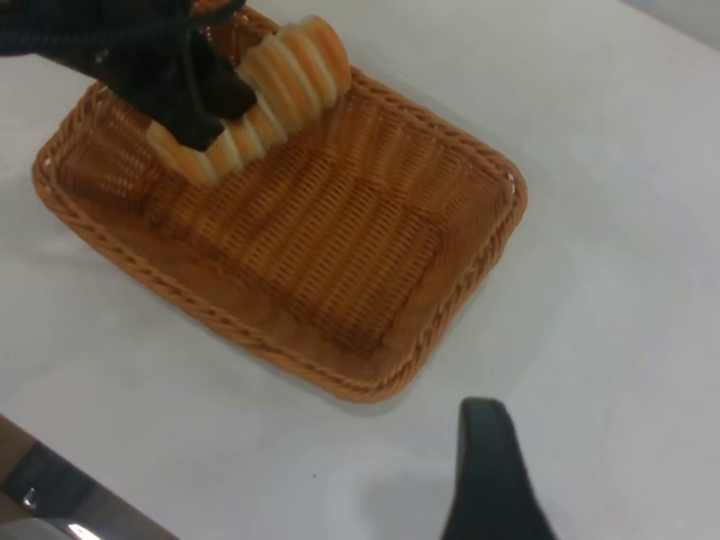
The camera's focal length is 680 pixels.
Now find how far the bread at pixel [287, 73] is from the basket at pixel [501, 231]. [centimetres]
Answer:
17.9 centimetres.
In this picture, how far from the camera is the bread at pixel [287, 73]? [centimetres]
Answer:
46.3 centimetres.
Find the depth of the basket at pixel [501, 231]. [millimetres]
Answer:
461 millimetres.
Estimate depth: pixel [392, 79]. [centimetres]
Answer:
60.8 centimetres.
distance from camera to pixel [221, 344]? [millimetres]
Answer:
539 millimetres.
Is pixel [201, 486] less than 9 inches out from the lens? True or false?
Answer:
False.
